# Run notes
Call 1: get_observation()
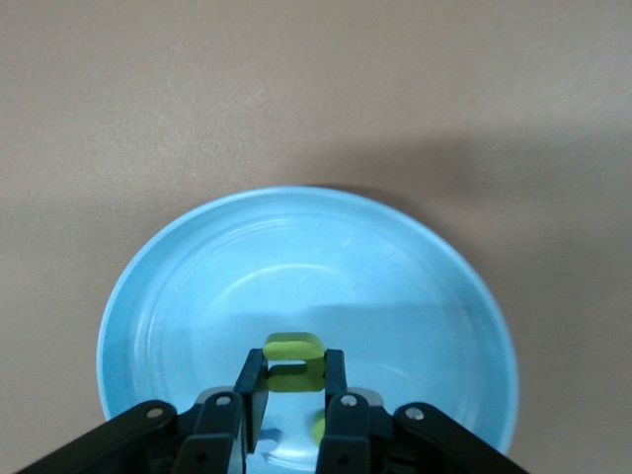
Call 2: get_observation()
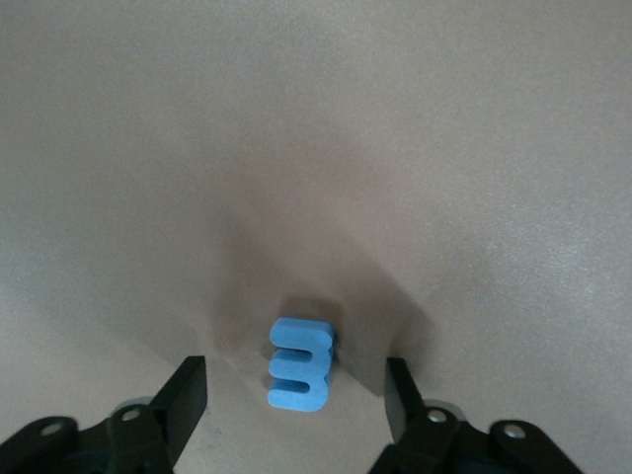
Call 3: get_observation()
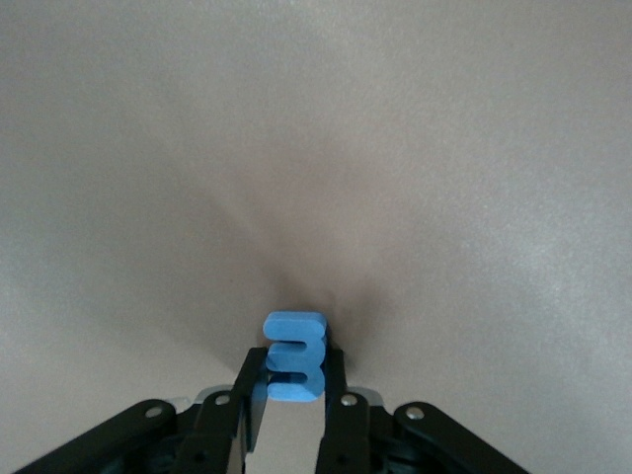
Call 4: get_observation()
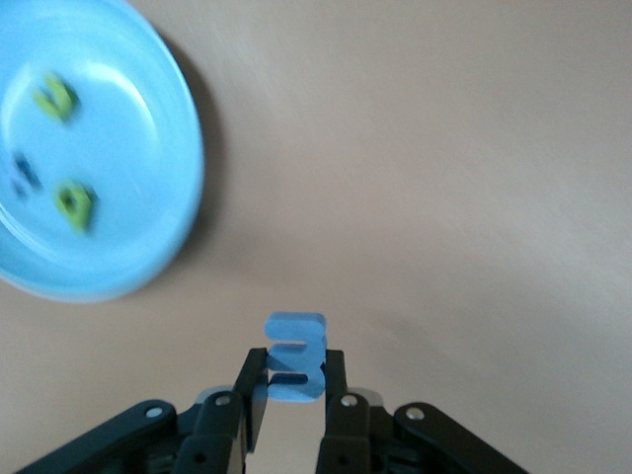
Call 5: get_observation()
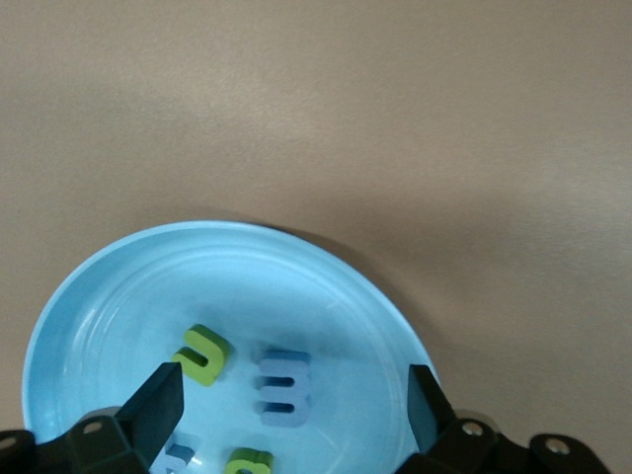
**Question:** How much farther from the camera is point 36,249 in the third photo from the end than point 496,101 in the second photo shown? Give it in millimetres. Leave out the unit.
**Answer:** 34

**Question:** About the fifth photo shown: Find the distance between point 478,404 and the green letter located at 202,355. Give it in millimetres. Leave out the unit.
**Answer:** 139

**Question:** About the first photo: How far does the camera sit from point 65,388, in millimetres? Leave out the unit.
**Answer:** 224

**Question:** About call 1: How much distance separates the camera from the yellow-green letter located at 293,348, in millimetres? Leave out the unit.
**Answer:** 148

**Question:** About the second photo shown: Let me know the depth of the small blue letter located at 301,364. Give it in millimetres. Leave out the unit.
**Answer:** 142

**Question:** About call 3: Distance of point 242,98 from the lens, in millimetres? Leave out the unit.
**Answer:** 135

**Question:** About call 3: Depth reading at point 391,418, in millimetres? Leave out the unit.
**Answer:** 116

